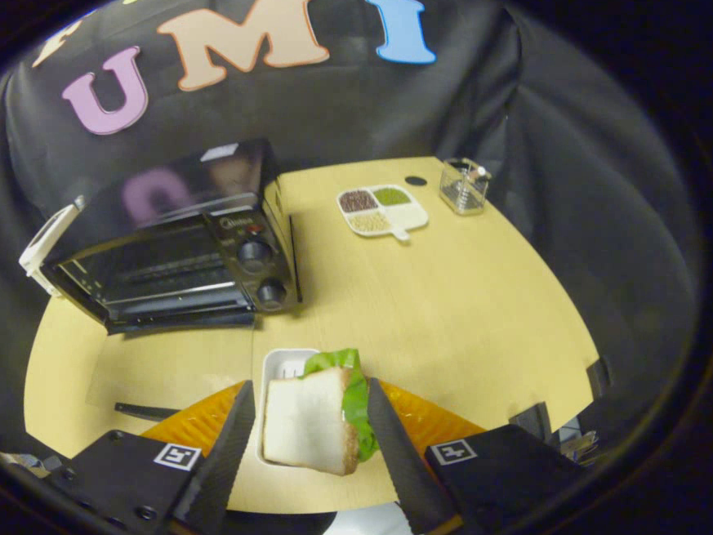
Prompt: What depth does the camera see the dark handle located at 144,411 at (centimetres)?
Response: 21.9 centimetres

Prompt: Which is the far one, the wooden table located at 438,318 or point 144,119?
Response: point 144,119

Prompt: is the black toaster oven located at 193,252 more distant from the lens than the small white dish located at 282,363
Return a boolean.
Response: true

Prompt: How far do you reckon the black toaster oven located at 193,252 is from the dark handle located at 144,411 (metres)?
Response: 0.289 metres

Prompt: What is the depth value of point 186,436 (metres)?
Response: 0.065 metres

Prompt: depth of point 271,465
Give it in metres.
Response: 0.204 metres

